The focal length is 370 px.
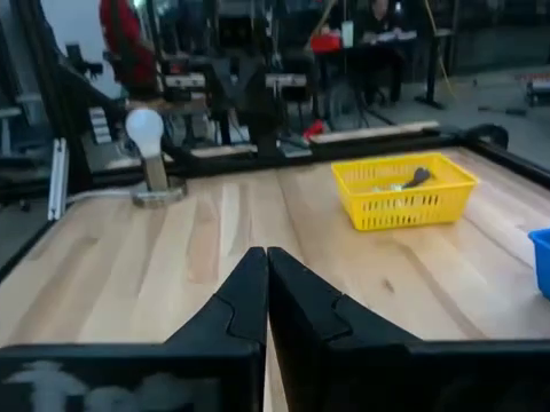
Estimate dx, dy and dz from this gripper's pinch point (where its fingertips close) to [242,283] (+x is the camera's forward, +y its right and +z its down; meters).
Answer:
(-0.030, -0.006, -0.001)

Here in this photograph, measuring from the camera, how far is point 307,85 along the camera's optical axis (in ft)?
1.504

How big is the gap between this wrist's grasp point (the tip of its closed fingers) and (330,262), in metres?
0.325

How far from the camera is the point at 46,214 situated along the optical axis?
0.604m

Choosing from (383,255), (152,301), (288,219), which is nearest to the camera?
(152,301)

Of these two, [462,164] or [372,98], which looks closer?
[462,164]

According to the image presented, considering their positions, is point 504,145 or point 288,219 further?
point 504,145

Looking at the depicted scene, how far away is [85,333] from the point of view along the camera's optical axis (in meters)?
0.343

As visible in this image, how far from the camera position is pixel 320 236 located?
0.478 meters

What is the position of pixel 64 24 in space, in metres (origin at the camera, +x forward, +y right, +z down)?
(2.602, -1.562, -1.353)

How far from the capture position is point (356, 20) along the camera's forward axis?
3.433 meters

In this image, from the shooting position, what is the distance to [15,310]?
0.378m

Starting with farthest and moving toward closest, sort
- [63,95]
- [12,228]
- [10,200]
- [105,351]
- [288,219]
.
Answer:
1. [12,228]
2. [10,200]
3. [63,95]
4. [288,219]
5. [105,351]

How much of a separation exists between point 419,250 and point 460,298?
83 mm

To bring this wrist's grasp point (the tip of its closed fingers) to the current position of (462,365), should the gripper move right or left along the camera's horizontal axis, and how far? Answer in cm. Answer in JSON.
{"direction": "right", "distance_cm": 1.8}

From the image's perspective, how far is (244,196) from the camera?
23.92 inches

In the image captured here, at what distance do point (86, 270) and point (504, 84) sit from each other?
4.882 meters

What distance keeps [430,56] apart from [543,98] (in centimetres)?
112.3

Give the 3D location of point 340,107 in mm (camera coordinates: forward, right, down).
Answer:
(3636, 618, -947)

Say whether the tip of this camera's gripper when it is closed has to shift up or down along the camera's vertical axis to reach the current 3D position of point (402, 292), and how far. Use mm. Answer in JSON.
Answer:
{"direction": "down", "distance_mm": 65}

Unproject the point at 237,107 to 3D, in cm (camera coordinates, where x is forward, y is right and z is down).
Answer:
(40.9, -4.2, -10.9)

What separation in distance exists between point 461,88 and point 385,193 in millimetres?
4431

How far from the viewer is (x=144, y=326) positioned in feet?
1.142

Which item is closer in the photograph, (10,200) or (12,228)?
(10,200)

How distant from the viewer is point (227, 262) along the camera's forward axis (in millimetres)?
439

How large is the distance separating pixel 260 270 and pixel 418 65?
13.714 feet

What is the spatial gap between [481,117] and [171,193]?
3.454 meters
